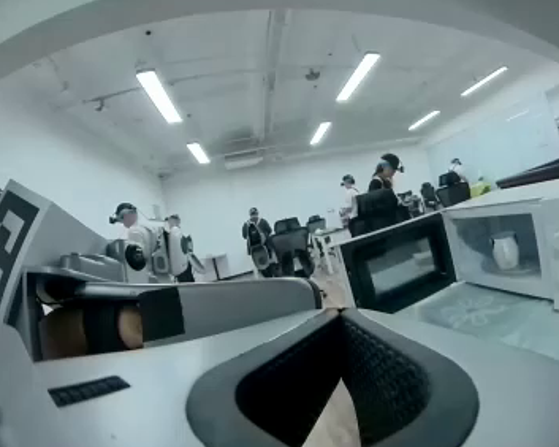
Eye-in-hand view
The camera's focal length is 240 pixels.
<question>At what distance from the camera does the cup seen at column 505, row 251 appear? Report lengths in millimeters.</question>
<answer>434</answer>
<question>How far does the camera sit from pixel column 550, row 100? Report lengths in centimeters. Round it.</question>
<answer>228</answer>
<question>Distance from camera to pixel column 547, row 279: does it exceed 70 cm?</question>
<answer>nope</answer>
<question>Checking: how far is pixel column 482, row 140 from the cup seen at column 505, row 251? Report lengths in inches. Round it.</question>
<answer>214</answer>
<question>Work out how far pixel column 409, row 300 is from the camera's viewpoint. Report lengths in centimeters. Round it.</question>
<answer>61</answer>
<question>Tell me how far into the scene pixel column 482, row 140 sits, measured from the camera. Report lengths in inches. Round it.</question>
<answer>150</answer>
